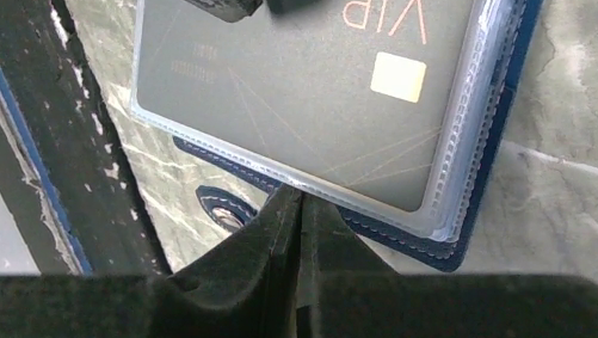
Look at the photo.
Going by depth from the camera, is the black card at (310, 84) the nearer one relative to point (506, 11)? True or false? false
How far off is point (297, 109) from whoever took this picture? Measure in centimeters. Depth: 12.8cm.
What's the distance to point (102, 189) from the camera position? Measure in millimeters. 237mm or so.
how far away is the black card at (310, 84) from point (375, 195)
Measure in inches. approx 1.2in
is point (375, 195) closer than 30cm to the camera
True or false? true
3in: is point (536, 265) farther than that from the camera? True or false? true
